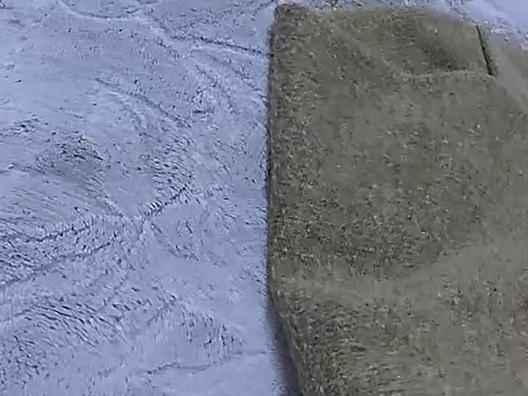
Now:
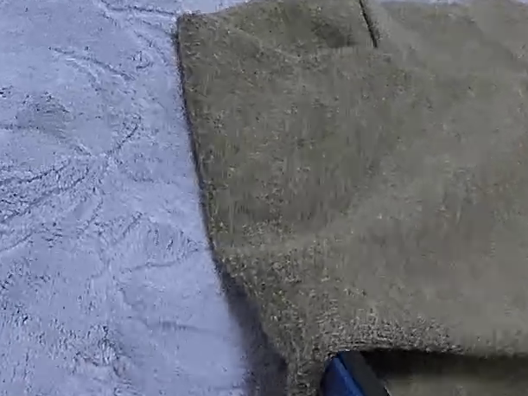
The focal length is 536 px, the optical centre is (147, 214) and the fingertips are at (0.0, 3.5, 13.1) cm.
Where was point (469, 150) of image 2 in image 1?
out of view
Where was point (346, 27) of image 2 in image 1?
[461, 56]
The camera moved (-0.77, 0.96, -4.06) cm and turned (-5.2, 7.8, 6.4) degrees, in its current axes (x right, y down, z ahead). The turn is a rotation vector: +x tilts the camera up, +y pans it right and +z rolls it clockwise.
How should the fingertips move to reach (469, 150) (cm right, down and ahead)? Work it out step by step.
Same point in image 1: out of view, so can't triangulate
Depth ≈ 18.0 cm
Right of the camera ≈ 12.5 cm
Down from the camera ≈ -2.5 cm
Offset = (right, down, depth) - fingertips = (12.5, -2.5, 18.0) - (0.0, 3.5, 13.1) = (12.5, -6.0, 4.9) cm
Would closing now pinch that exact spot? no
